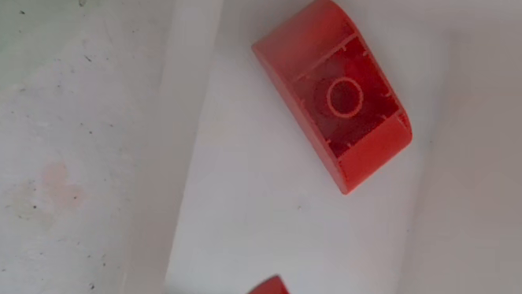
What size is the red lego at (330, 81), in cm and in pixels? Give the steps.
Actual size: about 5.9 cm
Opposite edges: (291, 17), (382, 164)
Size in the image = sqrt((382 - 291)^2 + (164 - 17)^2) = 173 px
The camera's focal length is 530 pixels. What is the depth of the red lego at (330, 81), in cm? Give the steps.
Distance = focal length * actual size / size in the image = 530 * 5.9 / 173 = 18.1 cm
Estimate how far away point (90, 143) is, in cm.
18.9
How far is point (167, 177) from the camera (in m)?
0.12
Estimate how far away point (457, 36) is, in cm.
21.0
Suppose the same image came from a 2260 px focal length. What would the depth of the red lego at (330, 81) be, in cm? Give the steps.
Distance = focal length * actual size / size in the image = 2260 * 5.9 / 173 = 77.1 cm
